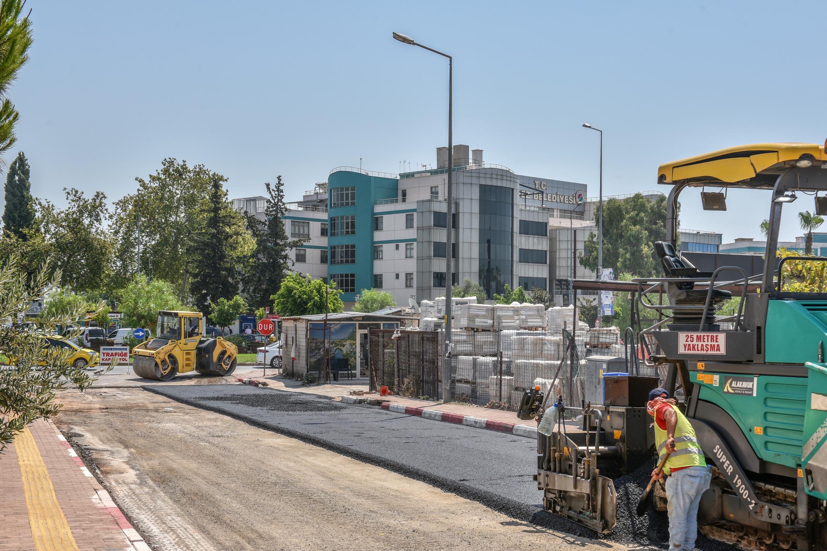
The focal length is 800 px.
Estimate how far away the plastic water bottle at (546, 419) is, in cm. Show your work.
Edge pixels: (556, 403), (542, 434)
Physical size ≈ 37.5 cm
Apparent size = √((556 − 542)² + (434 − 403)²) = 34 px
Depth = focal length × physical size ÷ apparent size = 800 × 37.5 ÷ 34 = 882.4 cm
